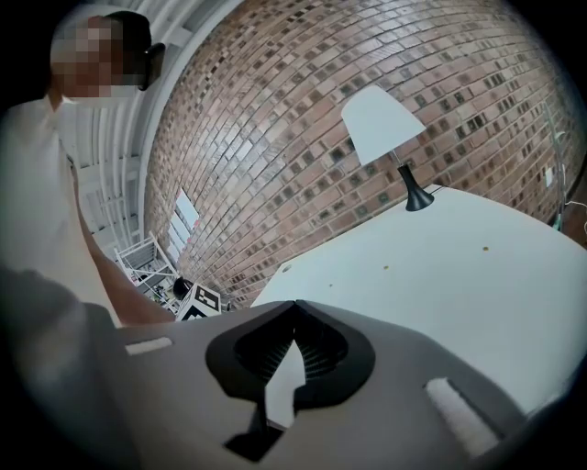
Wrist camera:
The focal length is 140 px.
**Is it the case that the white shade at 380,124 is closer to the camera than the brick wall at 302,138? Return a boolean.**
true

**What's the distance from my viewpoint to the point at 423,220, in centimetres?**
27.8 cm

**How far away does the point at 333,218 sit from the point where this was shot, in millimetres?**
588 mm

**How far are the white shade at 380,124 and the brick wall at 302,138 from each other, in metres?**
0.328 m

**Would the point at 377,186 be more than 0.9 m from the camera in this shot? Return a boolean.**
false

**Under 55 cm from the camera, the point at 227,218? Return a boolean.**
false

